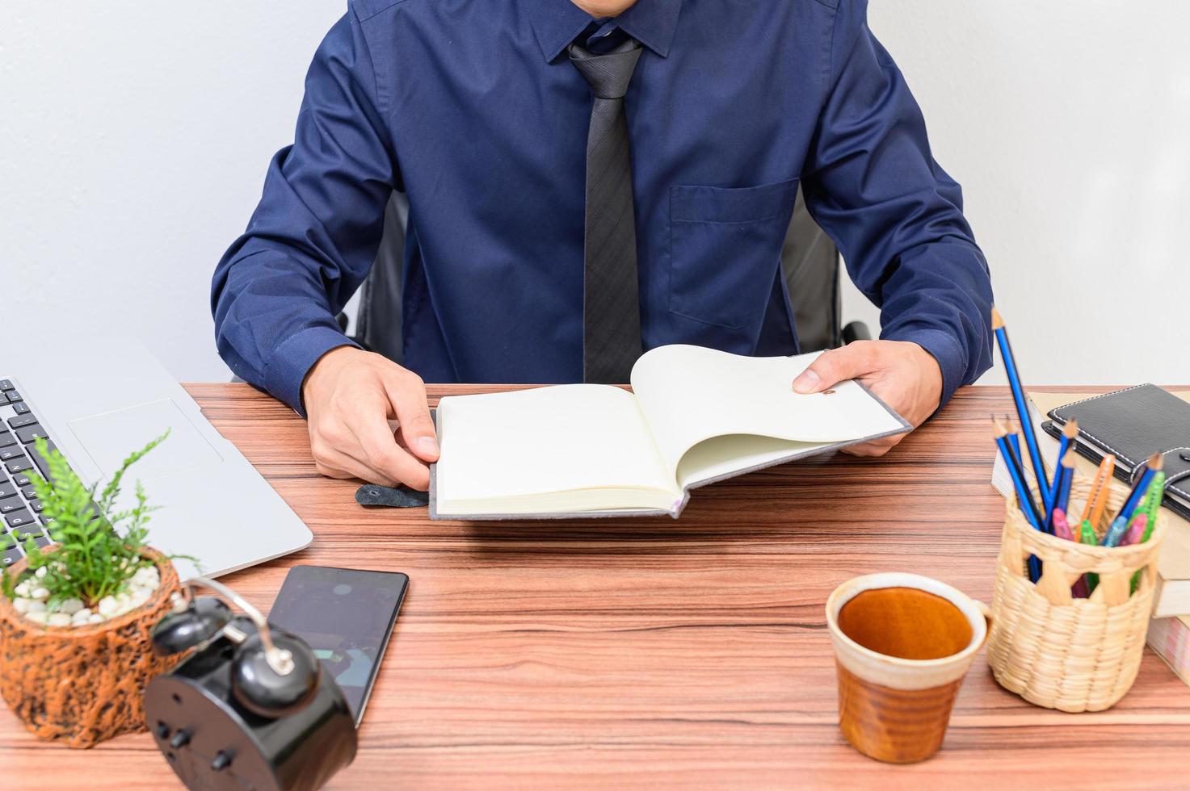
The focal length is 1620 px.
The open notebook at pixel (641, 438) is at a depth of 36.9 inches.
Taking depth into account, the wicker pencil holder at pixel (1064, 623) and the surface at (458, 452) are 13.9 inches apart.
The distance from the camera to the surface at (458, 452) is 36.7 inches.
For the wicker pencil holder versus the blank notebook page at pixel (545, 444), closer to the camera is the wicker pencil holder.
Measured from the camera, the gray notebook cover is 34.6 inches away.
The camera depth at the blue pencil at pixel (1020, 401) is 30.5 inches.
